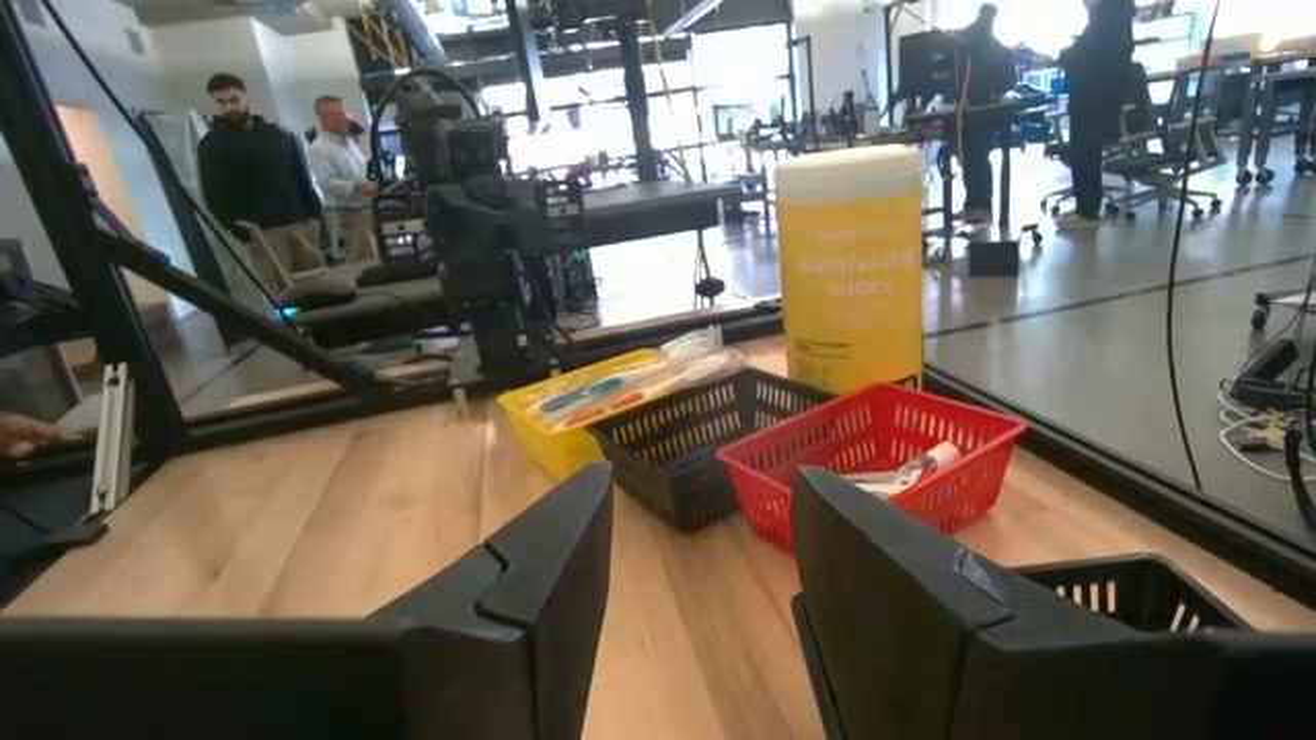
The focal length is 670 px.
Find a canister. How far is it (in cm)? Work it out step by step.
Position in the image: (848, 257)
Edge pixels: (780, 269), (922, 269)
Span in pixels = 922 - 780 = 142 px
Physical span: about 10.3 cm
Distance from the camera = focal length * physical span / span in pixels = 670 * 10.3 / 142 = 48.6 cm
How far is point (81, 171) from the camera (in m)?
0.594
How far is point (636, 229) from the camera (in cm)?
109.7
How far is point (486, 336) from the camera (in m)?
0.723
